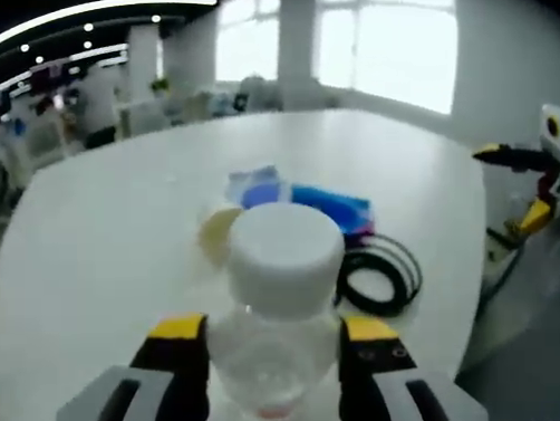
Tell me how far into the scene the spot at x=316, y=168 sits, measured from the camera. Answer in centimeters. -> 58.9 centimeters
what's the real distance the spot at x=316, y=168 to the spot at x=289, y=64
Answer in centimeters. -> 298.0 centimeters
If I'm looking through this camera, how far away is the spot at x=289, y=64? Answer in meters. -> 2.860 meters
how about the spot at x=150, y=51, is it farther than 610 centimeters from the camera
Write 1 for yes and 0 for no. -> 0
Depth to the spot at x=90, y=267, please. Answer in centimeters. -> 24.7 centimeters
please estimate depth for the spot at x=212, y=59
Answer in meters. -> 3.961 meters
